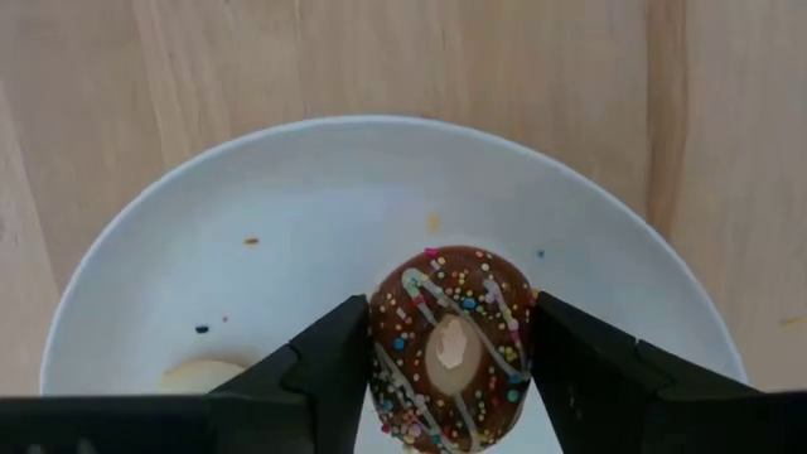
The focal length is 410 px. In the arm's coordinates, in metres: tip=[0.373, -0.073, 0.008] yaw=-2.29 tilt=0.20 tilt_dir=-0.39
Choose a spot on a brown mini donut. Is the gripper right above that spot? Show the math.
Brown mini donut: pixel (450, 347)
Going straight down, the gripper lands at: (444, 301)
Offset right in the picture ~ 0.001 m
Offset up in the picture ~ -0.003 m
Picture right, in the arm's axes = (cos(yaw), sin(yaw)) = (cos(-2.29), sin(-2.29)) = (-0.659, -0.752)
Picture up, in the arm's axes = (-sin(yaw), cos(yaw)) = (0.752, -0.659)
Move = offset right * picture right + offset up * picture up = 0.001 * (-0.659, -0.752) + (-0.003) * (0.752, -0.659) = (-0.003, 0.001) m
Goal = tip + move = (0.373, -0.073) + (-0.003, 0.001) = (0.370, -0.072) m
Length of the move = sqrt((-0.003)**2 + 0.001**2) = 0.003 m
Lined up (within 0.02 m)? 0.003 < 0.02, so yes
